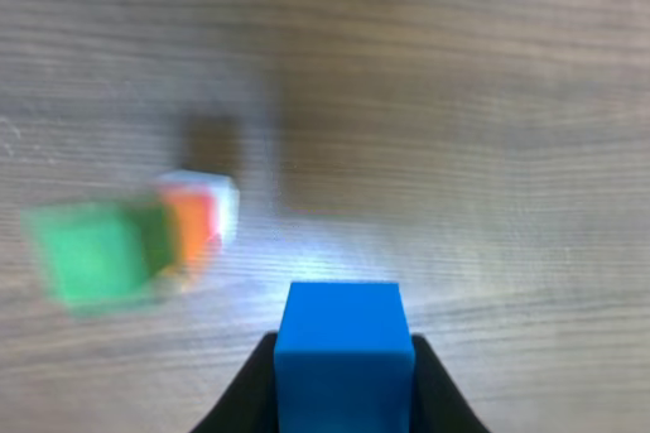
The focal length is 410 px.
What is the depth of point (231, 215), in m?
0.211
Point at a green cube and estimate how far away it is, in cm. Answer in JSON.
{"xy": [104, 240], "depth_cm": 11.0}
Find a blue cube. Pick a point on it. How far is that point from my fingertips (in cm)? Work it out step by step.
Where the fingertips would meet: pixel (342, 358), depth ≈ 9.9 cm
Blue cube: pixel (345, 357), depth ≈ 7.6 cm
Forward = object depth - fingertip depth = 7.6 - 9.9 = -2.3 cm
Right of the fingertips ≈ 0.0 cm
Down from the fingertips ≈ -0.7 cm
Distance = sqrt(forward^2 + right^2 + down^2) = sqrt((-2.3)^2 + 0.0^2 + (-0.7)^2) = 2.4 cm
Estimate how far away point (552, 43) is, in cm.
19.4
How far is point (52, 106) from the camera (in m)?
0.202
